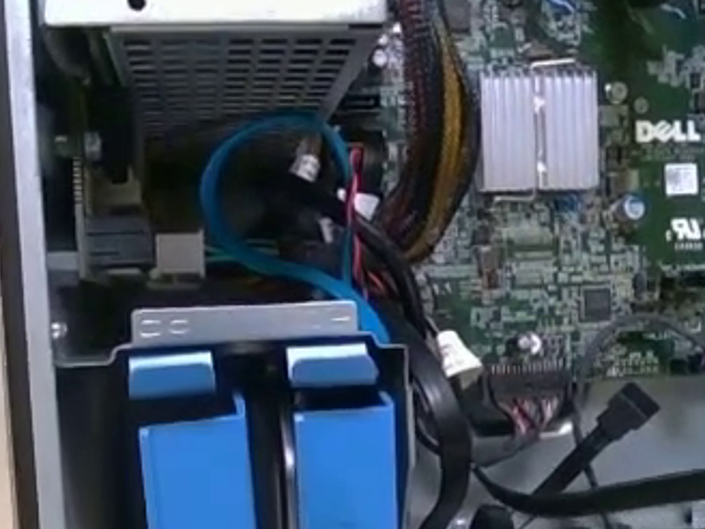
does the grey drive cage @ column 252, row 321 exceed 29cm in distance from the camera Nope
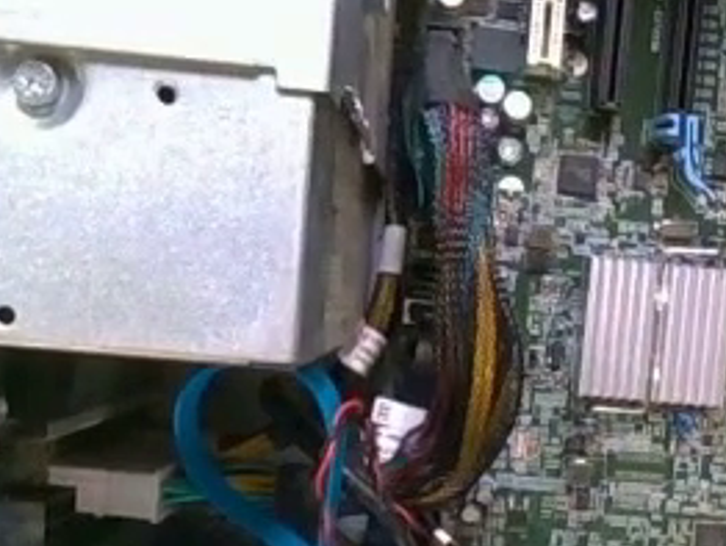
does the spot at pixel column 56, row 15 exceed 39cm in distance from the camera Nope
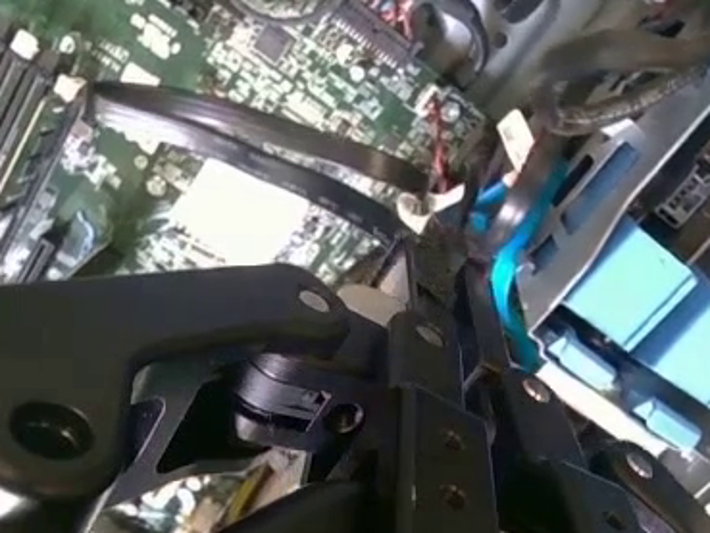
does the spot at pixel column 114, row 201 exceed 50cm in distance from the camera Nope
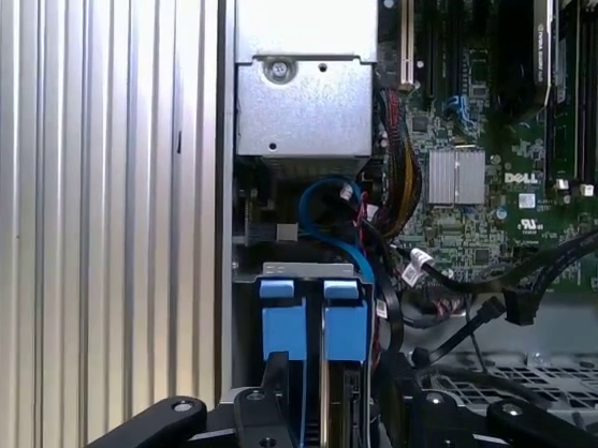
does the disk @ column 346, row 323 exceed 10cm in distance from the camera Yep
